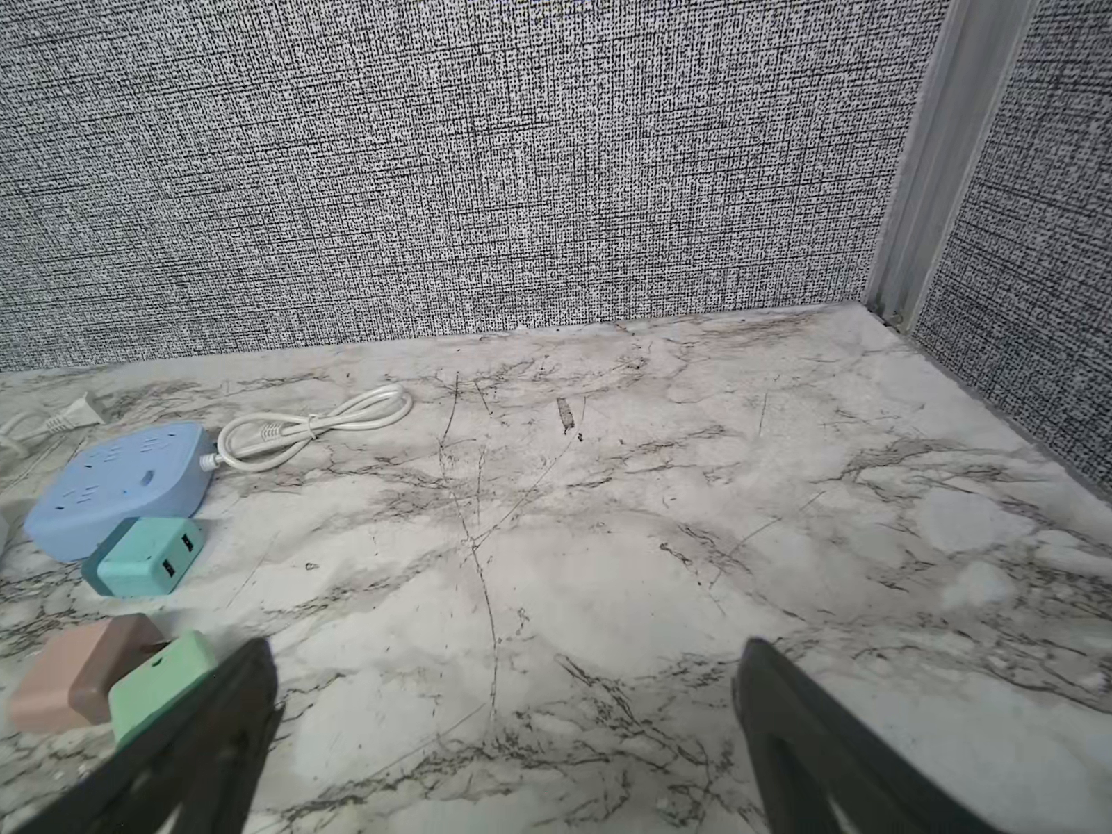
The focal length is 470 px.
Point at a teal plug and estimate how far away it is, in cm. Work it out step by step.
Location: (142, 560)
Edges: (143, 518), (143, 596)
Size in pixels = 596 − 518 = 78 px
Actual size ≈ 4.5 cm
Depth = focal length × actual size ÷ size in pixels = 470 × 4.5 ÷ 78 = 27.1 cm
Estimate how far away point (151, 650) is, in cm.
23.8
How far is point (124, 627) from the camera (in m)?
0.23
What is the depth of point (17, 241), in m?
0.54
